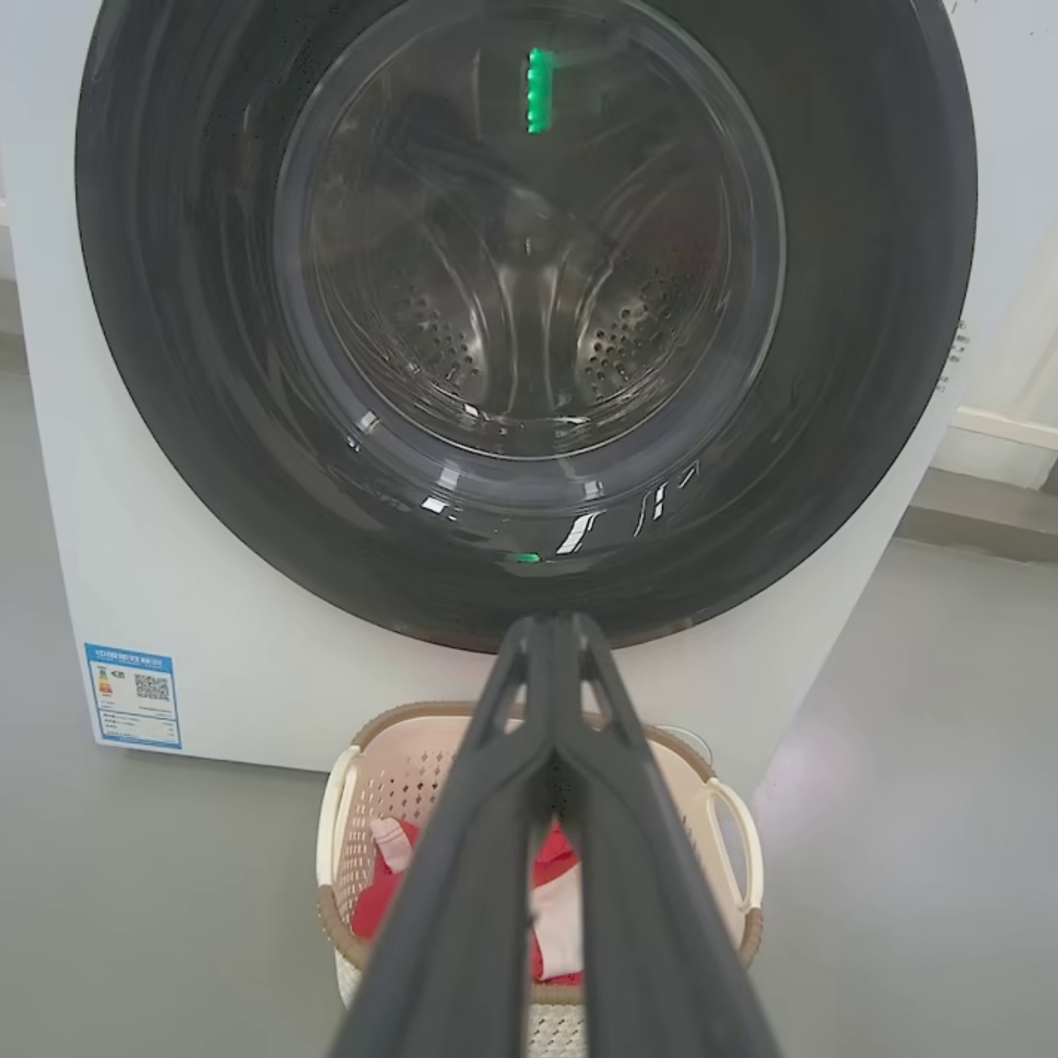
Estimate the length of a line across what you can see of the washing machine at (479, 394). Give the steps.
Real size: about 57.2 cm
Edge pixels: (34, 394), (956, 394)
Apparent size = 956 - 34 = 922 px
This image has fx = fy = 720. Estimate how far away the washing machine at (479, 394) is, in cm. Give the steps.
Depth = focal length * real size / apparent size = 720 * 57.2 / 922 = 44.7 cm
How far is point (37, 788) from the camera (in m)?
0.569
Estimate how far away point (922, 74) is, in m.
0.326
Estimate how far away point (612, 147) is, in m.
0.388
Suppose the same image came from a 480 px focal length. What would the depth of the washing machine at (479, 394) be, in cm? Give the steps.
Depth = focal length * real size / apparent size = 480 * 57.2 / 922 = 29.8 cm
